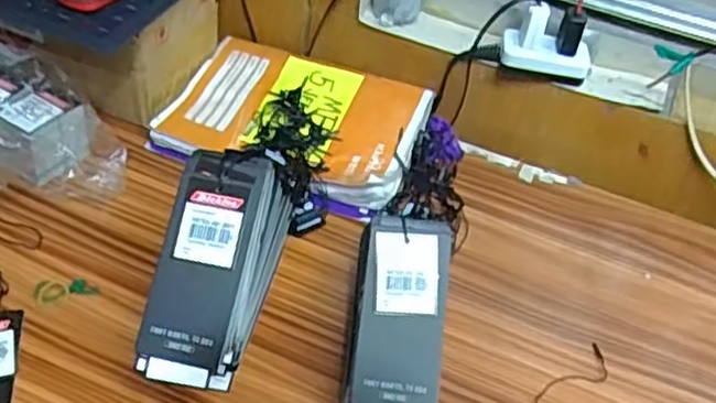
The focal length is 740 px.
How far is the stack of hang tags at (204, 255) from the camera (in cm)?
45.9
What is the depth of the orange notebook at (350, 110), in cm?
62.8
